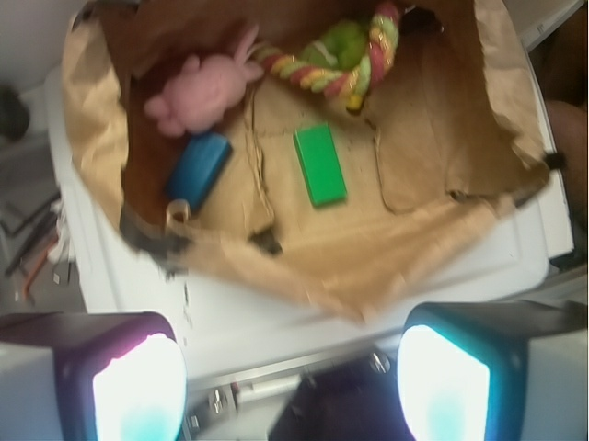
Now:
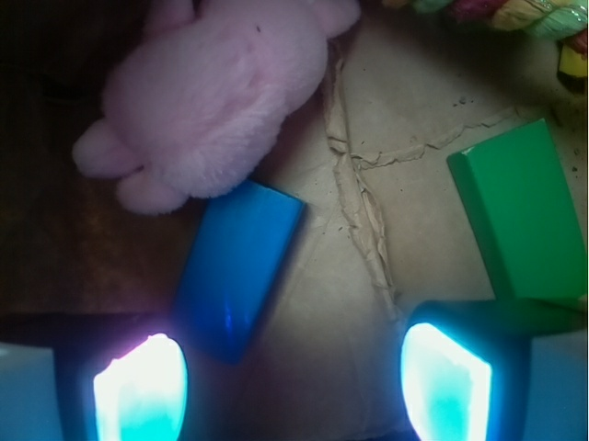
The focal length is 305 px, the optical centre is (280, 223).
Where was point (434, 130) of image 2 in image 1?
[289, 124]
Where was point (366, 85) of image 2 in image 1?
[264, 102]
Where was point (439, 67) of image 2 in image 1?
[295, 99]
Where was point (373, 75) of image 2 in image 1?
[267, 98]
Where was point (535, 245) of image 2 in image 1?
[318, 171]
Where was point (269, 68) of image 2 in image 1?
[222, 88]
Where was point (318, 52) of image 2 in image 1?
[241, 86]
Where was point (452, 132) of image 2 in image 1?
[296, 126]
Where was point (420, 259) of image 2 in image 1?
[276, 176]
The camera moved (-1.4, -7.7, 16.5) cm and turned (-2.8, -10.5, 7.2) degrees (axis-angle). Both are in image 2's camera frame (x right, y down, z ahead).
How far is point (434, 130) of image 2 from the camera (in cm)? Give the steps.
Match in image 1: (289, 124)
Lens distortion: small
With the camera's turn undone = (289, 124) rotated by (2.8, 10.5, -7.2) degrees = (332, 101)
Parallax in x = 332 − 434 = -102 px
Pixels from centre = 332 − 280 = 52 px
Depth = (focal length × move right − pixels from centre × move ahead) / parallax = (305 × (-1.4) − 52 × 16.5) / (-102) = (-427 − 858) / (-102) = -1285 / (-102) = 12.6 cm
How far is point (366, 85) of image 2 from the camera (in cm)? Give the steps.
Match in image 1: (264, 102)
Lens distortion: small
With the camera's turn undone = (264, 102) rotated by (2.8, 10.5, -7.2) degrees = (304, 84)
Parallax in x = 304 − 366 = -62 px
Pixels from centre = 304 − 280 = 24 px
Depth = (focal length × move right − pixels from centre × move ahead) / parallax = (305 × (-1.4) − 24 × 16.5) / (-62) = (-427 − 396) / (-62) = -823 / (-62) = 13.3 cm
